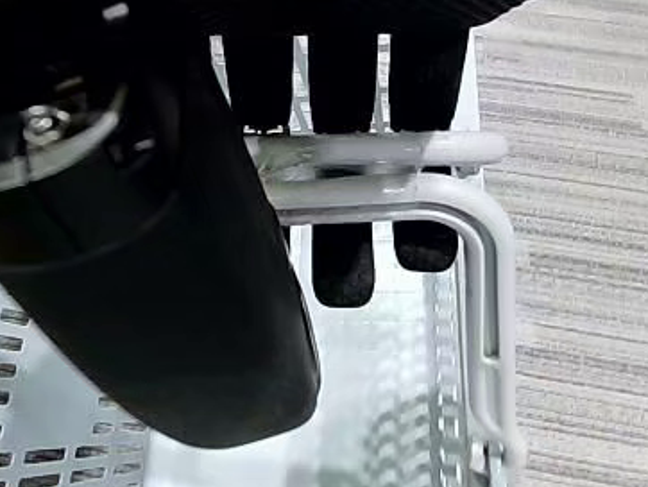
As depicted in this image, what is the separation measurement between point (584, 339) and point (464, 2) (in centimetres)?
69.0

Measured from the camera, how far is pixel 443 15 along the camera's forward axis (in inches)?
2.68

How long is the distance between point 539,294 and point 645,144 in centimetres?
34.4

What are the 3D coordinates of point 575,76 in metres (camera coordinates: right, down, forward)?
(0.428, -0.288, 0.929)

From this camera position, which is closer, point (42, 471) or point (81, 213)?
point (81, 213)

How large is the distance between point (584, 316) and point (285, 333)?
68.2 cm

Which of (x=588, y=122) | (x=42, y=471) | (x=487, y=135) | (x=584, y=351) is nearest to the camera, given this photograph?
(x=487, y=135)

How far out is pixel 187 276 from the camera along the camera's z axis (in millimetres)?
68

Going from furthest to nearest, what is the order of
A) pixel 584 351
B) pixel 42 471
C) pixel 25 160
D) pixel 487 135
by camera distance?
pixel 584 351, pixel 42 471, pixel 487 135, pixel 25 160

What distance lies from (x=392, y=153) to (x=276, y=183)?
0.024 m

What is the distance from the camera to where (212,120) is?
0.211ft

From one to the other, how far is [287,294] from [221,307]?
0.016m

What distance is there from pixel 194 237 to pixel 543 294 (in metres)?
0.702

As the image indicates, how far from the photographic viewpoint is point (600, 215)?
2.536 feet

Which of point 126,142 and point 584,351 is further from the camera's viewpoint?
point 584,351

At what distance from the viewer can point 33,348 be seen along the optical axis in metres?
0.298

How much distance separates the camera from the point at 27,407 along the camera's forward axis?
0.301 m

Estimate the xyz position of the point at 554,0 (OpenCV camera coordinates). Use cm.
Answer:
(44.6, -47.3, 104.3)

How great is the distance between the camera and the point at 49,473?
315 millimetres

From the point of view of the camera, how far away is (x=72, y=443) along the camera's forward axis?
33.3cm

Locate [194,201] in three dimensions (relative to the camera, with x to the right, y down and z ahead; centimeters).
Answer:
(-1.5, -0.5, 6.3)

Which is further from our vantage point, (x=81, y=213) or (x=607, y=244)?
(x=607, y=244)

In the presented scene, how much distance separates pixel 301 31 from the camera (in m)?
0.072
